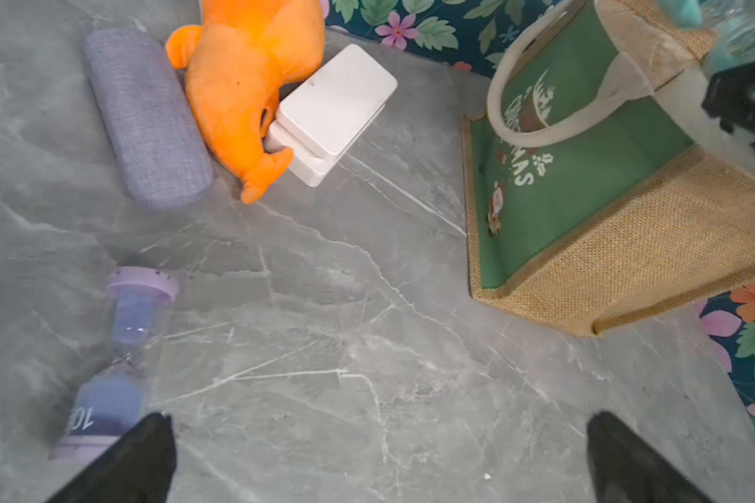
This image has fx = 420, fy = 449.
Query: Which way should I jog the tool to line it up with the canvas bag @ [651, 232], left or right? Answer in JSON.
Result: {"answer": "right"}
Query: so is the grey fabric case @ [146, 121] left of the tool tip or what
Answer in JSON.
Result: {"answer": true}
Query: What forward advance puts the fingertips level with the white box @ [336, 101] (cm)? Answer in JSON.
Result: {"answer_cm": 32.6}
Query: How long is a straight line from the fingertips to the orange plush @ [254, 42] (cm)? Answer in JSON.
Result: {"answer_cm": 33.5}
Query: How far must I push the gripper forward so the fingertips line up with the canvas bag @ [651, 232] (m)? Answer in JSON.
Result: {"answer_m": 0.216}
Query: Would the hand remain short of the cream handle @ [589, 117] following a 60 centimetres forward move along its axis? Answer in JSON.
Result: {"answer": false}
